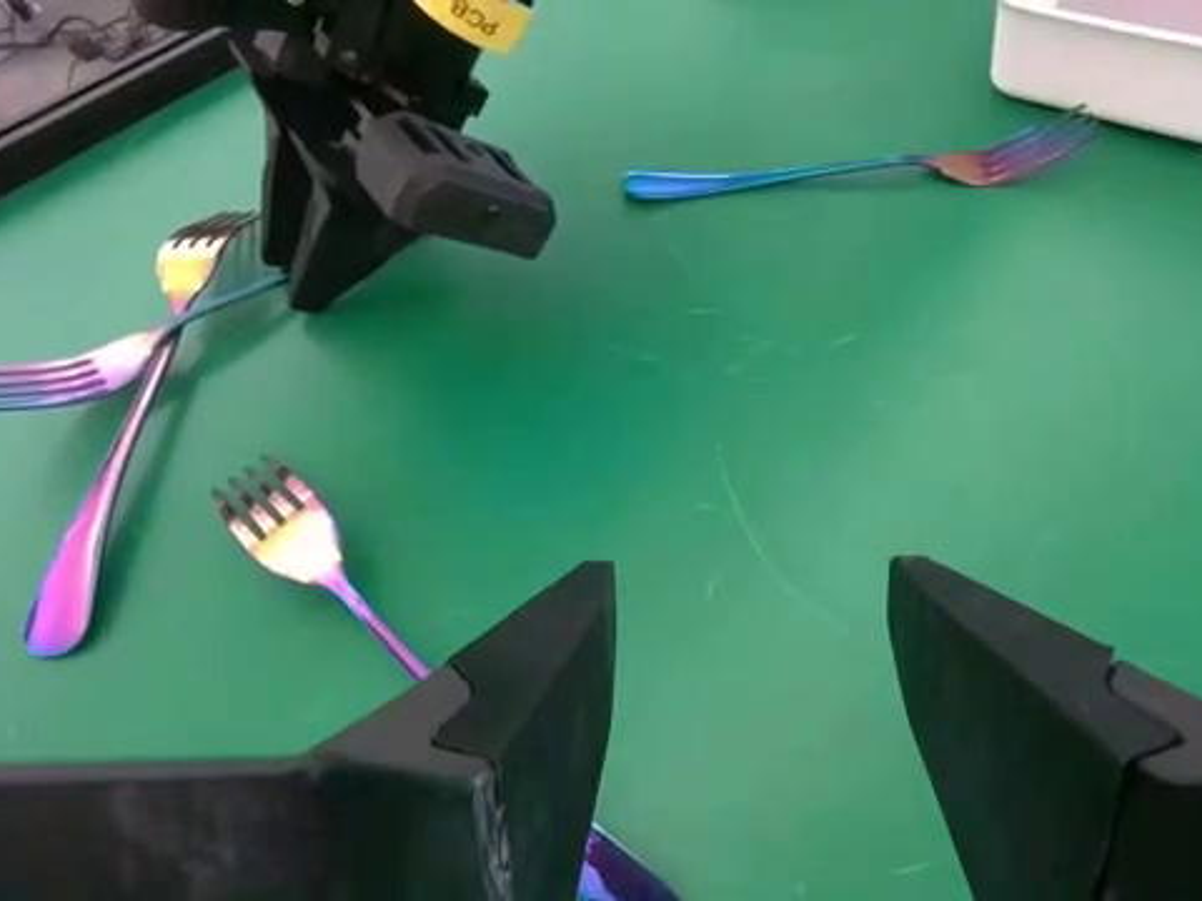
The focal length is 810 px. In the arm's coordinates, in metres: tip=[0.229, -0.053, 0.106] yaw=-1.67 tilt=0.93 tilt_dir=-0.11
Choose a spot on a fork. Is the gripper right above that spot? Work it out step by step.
Fork: at (294, 539)
Where the gripper would land: (708, 795)
Offset right in the image ≈ -0.125 m
Offset up in the image ≈ 0.070 m
Image right, in the arm's axes = (cos(yaw), sin(yaw)) = (cos(-1.67), sin(-1.67)) = (-0.099, -0.995)
Image up, in the arm's axes = (-sin(yaw), cos(yaw)) = (0.995, -0.099)
Move = offset right × image right + offset up × image up = -0.125 × (-0.099, -0.995) + 0.070 × (0.995, -0.099) = (0.082, 0.117) m
Goal = tip + move = (0.229, -0.053) + (0.082, 0.117) = (0.311, 0.064) m
Length of the move = √(0.082² + 0.117²) = 0.143 m
Lined up (within 0.02 m)? 0.143 ≥ 0.02, so no
